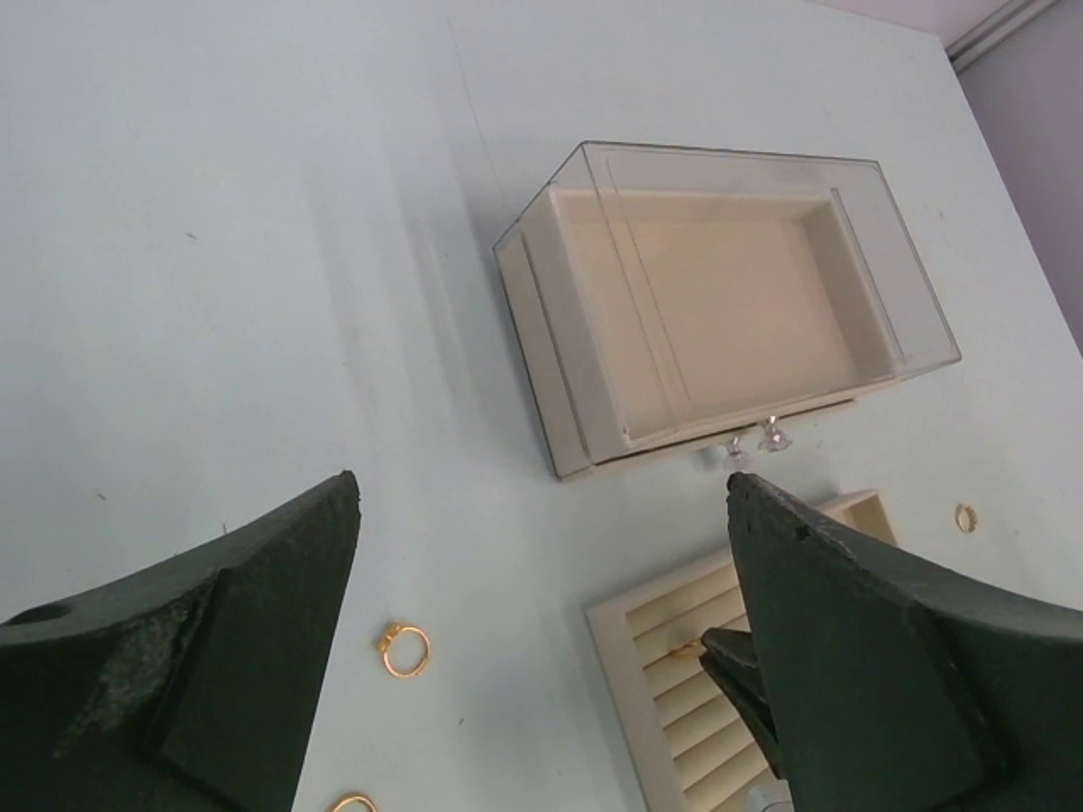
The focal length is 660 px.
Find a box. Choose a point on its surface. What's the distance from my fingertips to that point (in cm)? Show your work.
Where the fingertips would meet: at (539, 490), depth ~ 14.9 cm
Box: at (701, 295), depth ~ 38.6 cm
Ahead = object depth - fingertip depth = 38.6 - 14.9 = 23.7 cm
Right of the fingertips ~ 9.2 cm
Down from the fingertips ~ -8.5 cm
Straight-line distance = sqrt(ahead**2 + right**2 + down**2) = sqrt(23.7**2 + 9.2**2 + (-8.5)**2) = 26.8 cm
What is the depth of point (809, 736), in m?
0.103
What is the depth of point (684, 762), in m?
0.327
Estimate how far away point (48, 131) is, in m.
0.281
